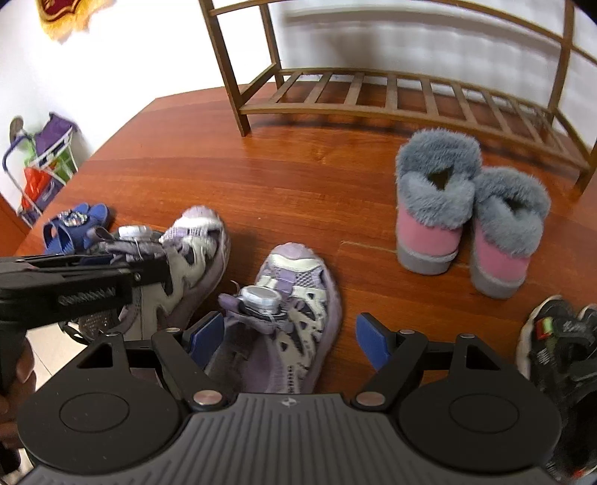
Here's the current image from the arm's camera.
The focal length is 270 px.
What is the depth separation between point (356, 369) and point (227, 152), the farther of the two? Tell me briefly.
Roughly 232 millimeters.
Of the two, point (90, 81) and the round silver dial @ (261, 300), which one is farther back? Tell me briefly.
Point (90, 81) is further.
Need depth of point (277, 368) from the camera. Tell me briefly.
It's 188 millimeters away.
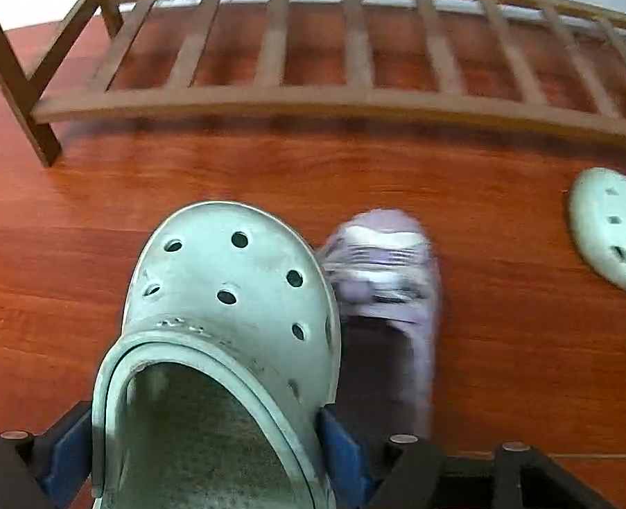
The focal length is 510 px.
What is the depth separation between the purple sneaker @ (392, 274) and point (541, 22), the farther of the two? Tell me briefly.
Roughly 299 millimeters.
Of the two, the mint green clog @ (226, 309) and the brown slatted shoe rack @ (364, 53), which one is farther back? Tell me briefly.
The brown slatted shoe rack is further.
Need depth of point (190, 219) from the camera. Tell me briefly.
It's 154 millimeters away.
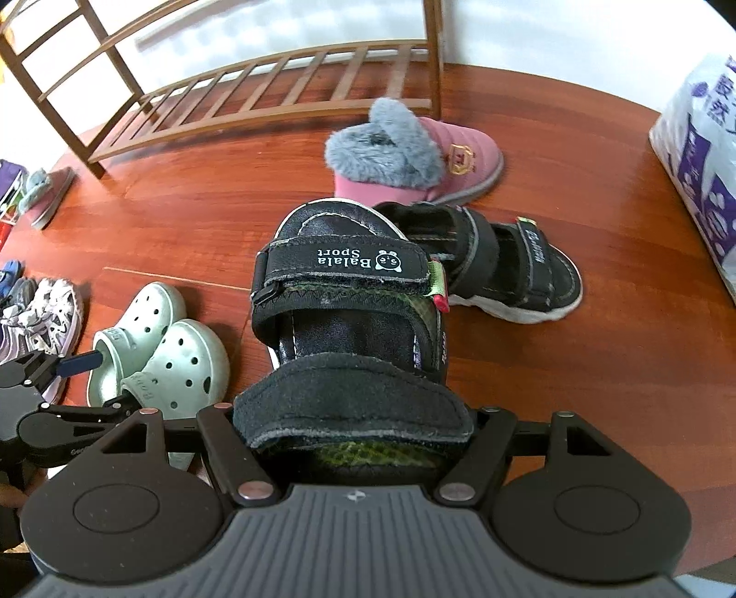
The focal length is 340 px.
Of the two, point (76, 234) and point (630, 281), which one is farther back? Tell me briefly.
Point (76, 234) is further.
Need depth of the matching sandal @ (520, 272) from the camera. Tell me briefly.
It's 233 millimeters away.
